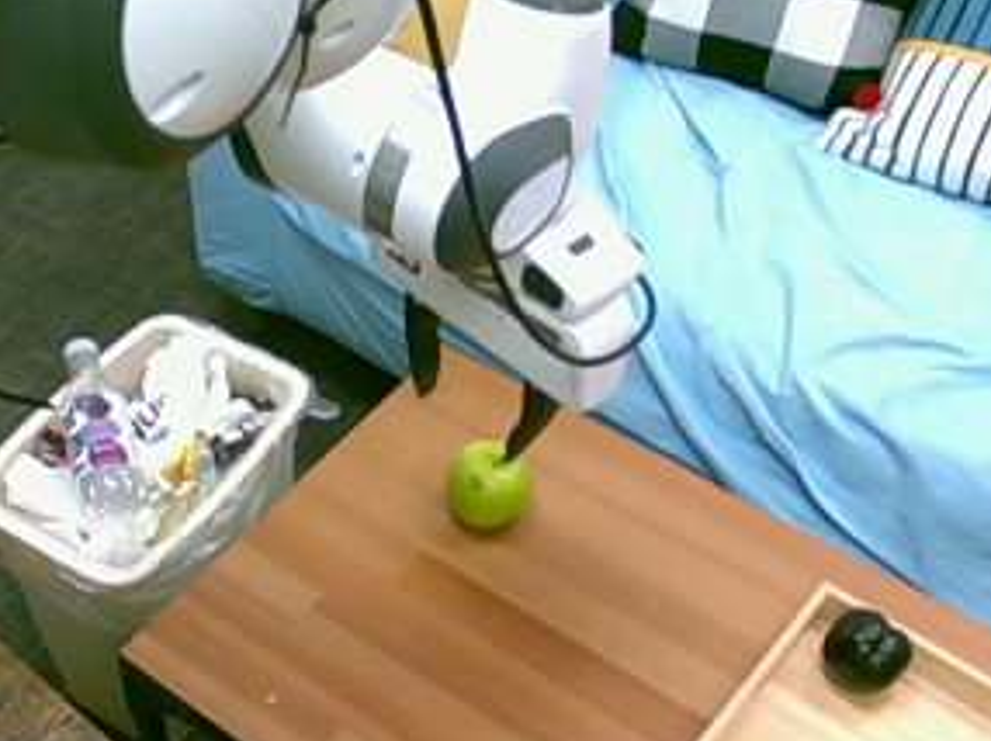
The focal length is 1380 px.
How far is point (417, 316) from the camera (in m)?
0.97
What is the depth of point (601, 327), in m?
0.84
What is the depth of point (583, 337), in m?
0.83
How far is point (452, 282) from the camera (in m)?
0.91
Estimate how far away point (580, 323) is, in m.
0.83
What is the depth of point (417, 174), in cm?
71.4
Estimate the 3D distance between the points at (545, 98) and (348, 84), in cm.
10.6
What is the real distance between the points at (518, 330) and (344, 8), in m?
0.40
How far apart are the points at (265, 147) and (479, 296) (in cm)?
20.2
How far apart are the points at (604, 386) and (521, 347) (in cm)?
5.9
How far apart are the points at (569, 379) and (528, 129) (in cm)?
19.7
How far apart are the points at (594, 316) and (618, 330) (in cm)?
2.3
